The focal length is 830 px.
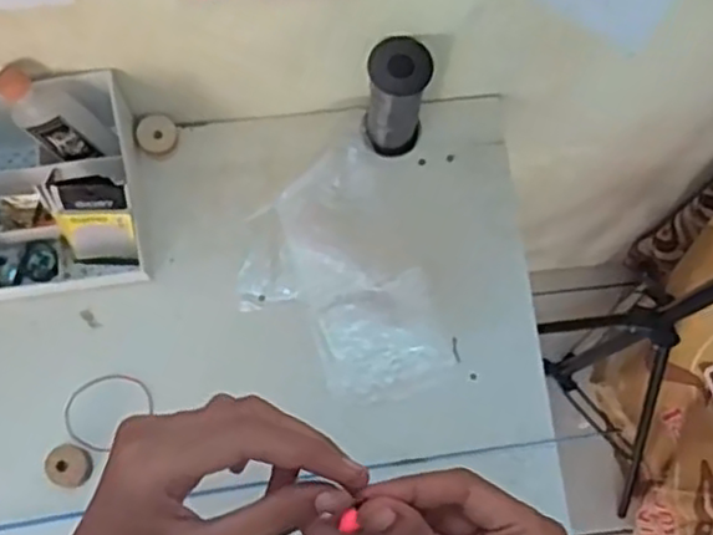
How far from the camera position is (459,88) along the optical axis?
0.723m

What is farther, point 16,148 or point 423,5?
point 16,148

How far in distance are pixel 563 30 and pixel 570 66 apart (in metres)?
0.057

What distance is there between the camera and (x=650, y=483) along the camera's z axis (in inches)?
48.68

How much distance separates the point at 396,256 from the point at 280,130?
152 millimetres

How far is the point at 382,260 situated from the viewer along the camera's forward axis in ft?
2.324

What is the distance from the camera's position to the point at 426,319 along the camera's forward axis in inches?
27.36

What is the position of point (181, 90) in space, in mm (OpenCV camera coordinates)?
(-145, -146, 688)

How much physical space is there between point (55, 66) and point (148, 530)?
42.0 centimetres

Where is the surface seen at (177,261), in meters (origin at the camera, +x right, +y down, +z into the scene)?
(-0.152, -0.005, 0.701)

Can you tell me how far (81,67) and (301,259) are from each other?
22.8 cm

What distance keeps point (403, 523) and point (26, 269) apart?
0.465 metres

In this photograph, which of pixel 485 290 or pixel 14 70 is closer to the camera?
pixel 14 70

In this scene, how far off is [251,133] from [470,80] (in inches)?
7.66

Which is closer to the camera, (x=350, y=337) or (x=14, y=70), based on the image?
(x=14, y=70)

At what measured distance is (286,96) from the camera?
0.701 meters

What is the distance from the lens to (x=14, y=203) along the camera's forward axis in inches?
27.74

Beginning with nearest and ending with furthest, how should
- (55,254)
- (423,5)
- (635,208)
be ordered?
(423,5)
(55,254)
(635,208)

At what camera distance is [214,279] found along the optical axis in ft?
2.291

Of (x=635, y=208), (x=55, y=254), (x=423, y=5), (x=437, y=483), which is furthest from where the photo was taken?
(x=635, y=208)

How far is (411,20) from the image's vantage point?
620 millimetres

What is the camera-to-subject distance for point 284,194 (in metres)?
0.717

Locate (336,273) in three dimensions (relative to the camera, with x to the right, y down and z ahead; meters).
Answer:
(-0.017, 0.005, 0.701)
